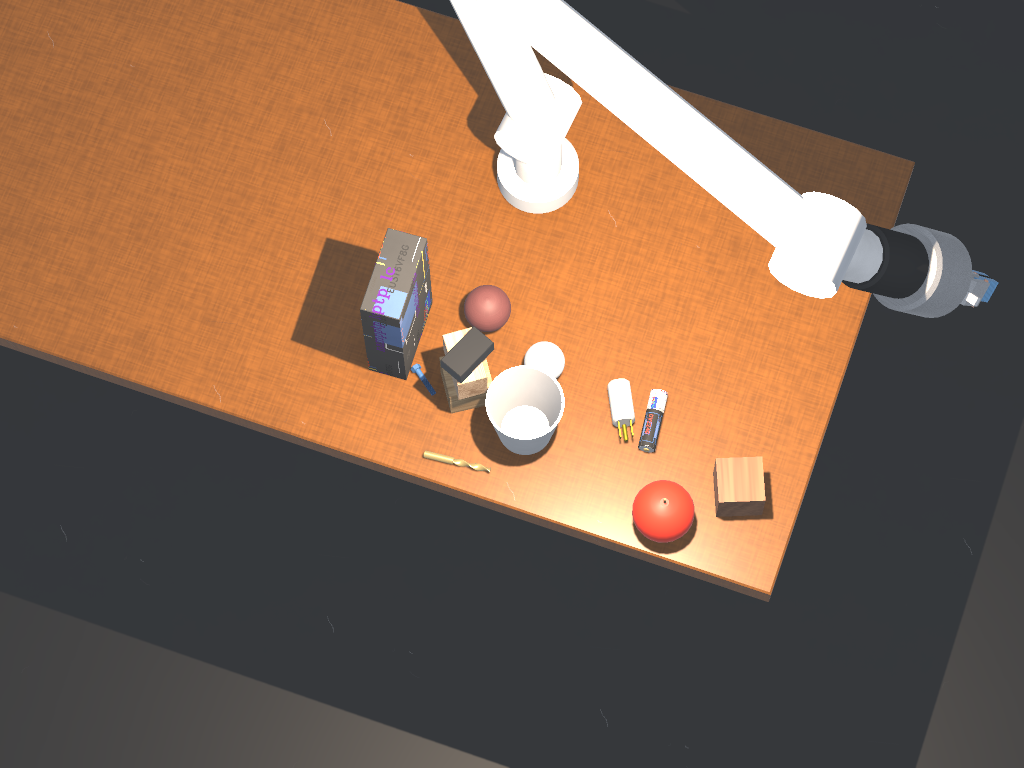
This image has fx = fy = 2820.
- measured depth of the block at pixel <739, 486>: 287cm
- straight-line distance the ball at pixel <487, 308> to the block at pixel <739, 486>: 32cm
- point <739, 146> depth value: 259cm
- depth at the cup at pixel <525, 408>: 295cm
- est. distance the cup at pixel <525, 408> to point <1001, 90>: 127cm
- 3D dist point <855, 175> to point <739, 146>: 49cm
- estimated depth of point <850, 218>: 256cm
